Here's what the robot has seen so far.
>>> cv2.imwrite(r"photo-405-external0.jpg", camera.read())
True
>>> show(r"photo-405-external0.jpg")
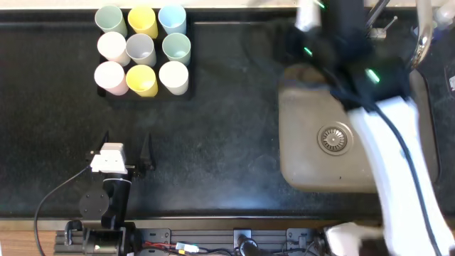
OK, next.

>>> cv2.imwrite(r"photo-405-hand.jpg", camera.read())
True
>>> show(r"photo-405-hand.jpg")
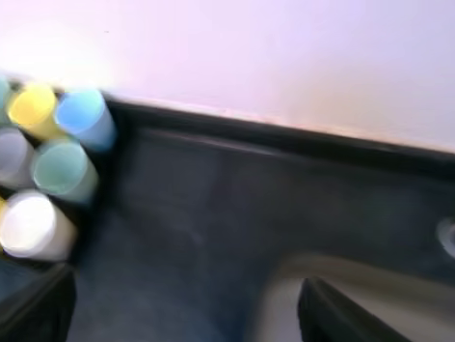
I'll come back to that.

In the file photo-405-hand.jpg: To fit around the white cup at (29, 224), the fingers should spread 9.3 centimetres.
